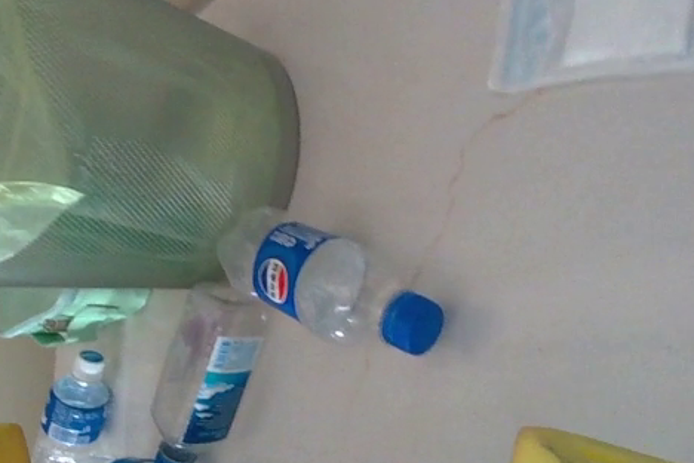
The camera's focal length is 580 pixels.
**Question:** Is the target, the blue-capped bottle at x=316, y=282, left or right of where the fingers are?
**Answer:** From what I can see, right.

**Question:** Would a 42 cm advance of the TCP along its approach vector fall short of the blue-capped bottle at x=316, y=282?
**Answer:** No.

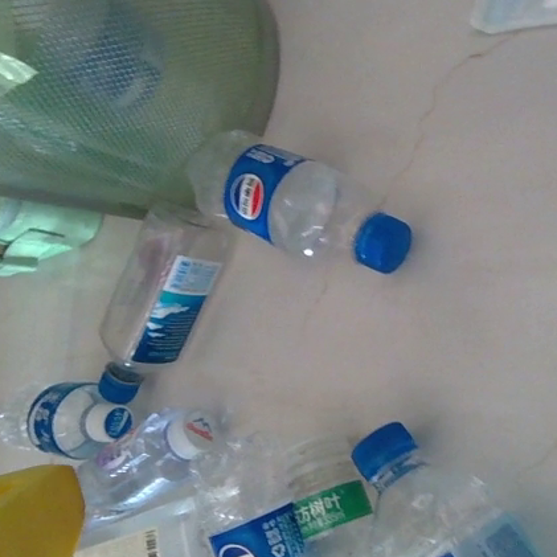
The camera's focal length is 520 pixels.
**Question:** Is the target, the blue-capped bottle at x=469, y=545, left or right of where the fingers are?
**Answer:** From what I can see, right.

**Question:** Would a 9.7 cm advance of the TCP along its approach vector fall short of the blue-capped bottle at x=469, y=545?
**Answer:** No.

